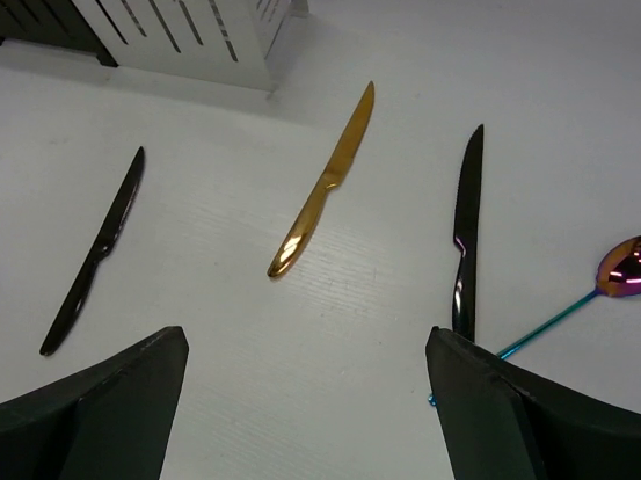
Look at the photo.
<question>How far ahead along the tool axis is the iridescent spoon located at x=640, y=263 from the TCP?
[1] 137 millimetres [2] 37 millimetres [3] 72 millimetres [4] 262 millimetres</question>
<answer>[1] 137 millimetres</answer>
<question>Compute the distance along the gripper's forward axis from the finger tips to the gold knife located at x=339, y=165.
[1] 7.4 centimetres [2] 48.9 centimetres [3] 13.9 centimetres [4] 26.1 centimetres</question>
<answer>[4] 26.1 centimetres</answer>
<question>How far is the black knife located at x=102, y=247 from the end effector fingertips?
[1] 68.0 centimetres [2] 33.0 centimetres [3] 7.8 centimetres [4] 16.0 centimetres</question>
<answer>[2] 33.0 centimetres</answer>
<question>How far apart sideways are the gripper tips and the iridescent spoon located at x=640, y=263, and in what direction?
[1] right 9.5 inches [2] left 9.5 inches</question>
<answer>[1] right 9.5 inches</answer>
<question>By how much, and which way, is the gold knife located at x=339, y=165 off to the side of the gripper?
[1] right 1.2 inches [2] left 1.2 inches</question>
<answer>[1] right 1.2 inches</answer>
